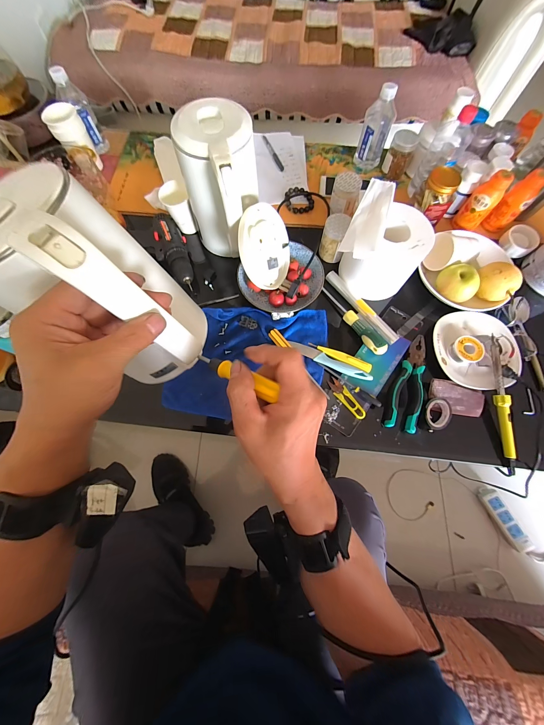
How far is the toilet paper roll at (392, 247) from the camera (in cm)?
53.5
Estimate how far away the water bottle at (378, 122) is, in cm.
63.3
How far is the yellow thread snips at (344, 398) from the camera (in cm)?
50.2
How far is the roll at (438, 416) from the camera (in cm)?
48.3
